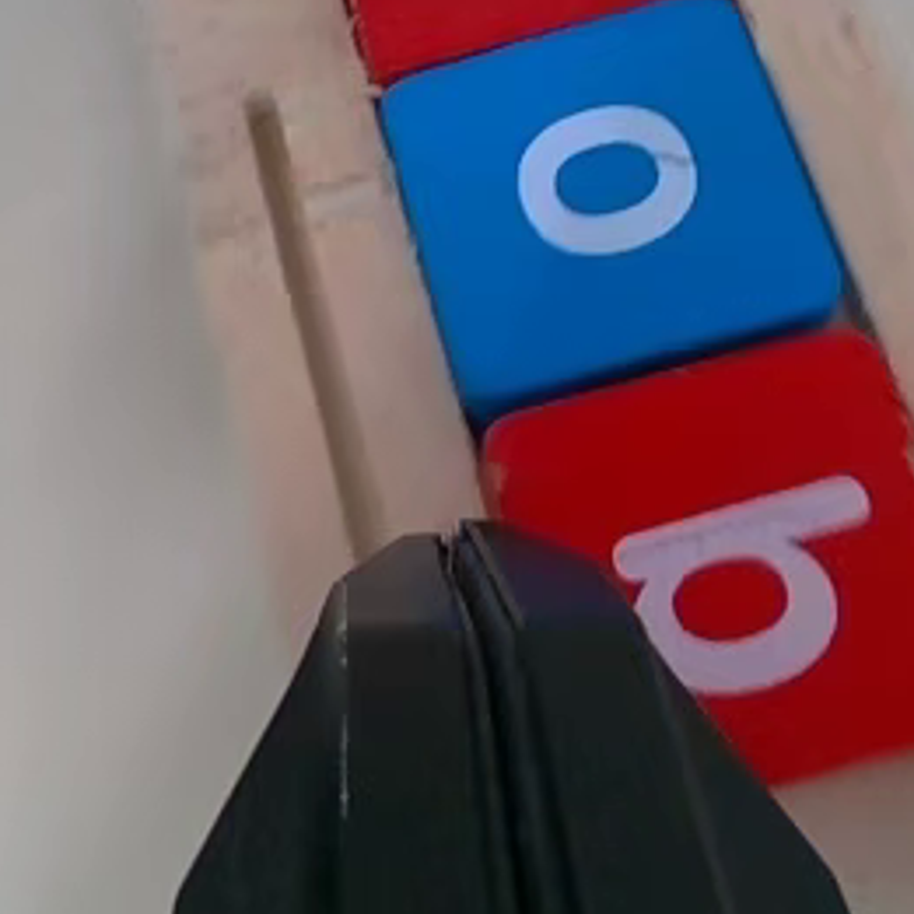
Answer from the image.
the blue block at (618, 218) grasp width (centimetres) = 3
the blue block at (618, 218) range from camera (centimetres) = 12
